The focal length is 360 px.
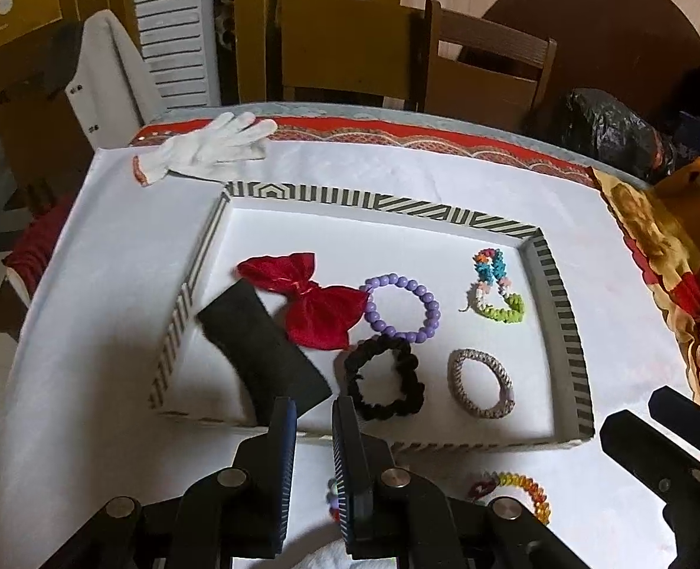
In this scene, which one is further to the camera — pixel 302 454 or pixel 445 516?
pixel 302 454

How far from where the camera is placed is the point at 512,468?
0.234 m

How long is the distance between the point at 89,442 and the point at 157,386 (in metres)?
0.083

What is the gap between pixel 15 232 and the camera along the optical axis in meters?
1.228

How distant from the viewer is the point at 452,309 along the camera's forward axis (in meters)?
0.313

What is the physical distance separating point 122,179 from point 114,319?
0.211 m

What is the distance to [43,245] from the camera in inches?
26.85

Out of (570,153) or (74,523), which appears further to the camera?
(570,153)

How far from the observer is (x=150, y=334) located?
26.1 centimetres

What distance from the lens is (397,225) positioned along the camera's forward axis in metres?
0.364

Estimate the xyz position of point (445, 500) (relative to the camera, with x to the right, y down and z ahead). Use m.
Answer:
(0.022, 0.046, 0.067)

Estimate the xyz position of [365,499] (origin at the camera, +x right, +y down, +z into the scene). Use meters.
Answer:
(0.004, 0.046, 0.068)

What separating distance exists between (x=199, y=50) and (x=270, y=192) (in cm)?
79.3

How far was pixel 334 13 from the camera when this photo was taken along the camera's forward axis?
2.343 feet

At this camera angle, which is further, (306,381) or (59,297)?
(59,297)

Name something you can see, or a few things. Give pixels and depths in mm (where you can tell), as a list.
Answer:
- white louvred door (174, 7)
- white cloth (434, 167): 452 mm

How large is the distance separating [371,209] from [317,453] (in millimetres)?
229

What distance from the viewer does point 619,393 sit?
28.7cm
